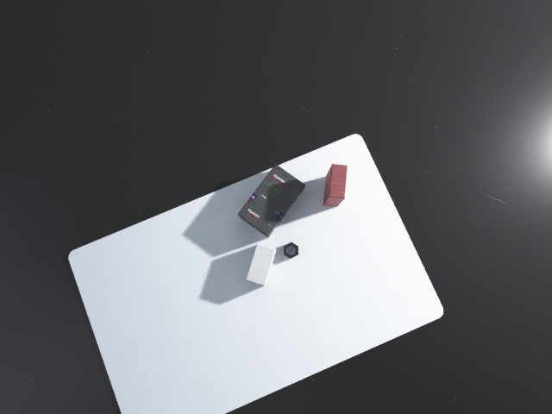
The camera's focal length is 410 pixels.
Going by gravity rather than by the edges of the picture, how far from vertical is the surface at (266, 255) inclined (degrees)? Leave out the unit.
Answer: 90
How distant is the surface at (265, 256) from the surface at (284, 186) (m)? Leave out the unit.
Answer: 0.09
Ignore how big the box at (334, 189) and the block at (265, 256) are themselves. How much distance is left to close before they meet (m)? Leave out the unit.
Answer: 0.09
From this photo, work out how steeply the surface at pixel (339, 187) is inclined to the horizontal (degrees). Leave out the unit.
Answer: 0
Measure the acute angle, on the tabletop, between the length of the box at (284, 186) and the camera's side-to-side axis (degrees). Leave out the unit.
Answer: 54
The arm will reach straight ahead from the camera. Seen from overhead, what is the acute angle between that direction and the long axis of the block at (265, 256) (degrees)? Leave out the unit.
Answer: 19
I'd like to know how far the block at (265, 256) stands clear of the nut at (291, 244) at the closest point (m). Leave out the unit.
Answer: 0.01
